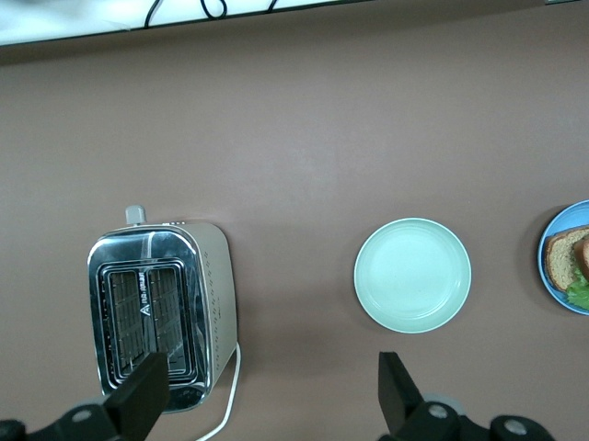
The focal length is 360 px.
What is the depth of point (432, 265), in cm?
61.9
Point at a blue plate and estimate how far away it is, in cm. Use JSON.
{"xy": [559, 222], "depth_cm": 60.3}
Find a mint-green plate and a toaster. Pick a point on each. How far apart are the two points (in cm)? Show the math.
Mint-green plate: at (413, 276), depth: about 62.1 cm
Toaster: at (163, 312), depth: about 47.9 cm
Offset in the image plane: about 38.5 cm
Depth offset = 62.1 - 47.9 = 14.2 cm
Straight-line distance = sqrt(offset in the image plane^2 + depth offset^2) = sqrt(38.5^2 + 14.2^2) = 41.0 cm
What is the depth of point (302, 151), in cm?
62.6
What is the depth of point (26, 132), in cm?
64.1
